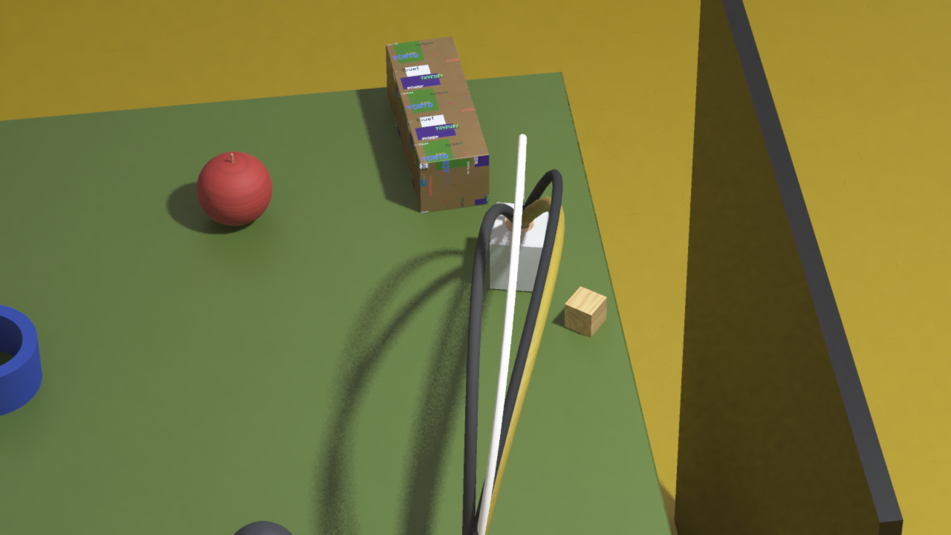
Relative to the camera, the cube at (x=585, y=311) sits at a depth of 3.08 m.
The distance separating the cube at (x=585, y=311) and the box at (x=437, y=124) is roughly 0.27 m.
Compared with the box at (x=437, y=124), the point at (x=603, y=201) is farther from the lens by 1.08 m.
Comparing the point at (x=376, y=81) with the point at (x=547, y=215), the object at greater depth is the point at (x=376, y=81).
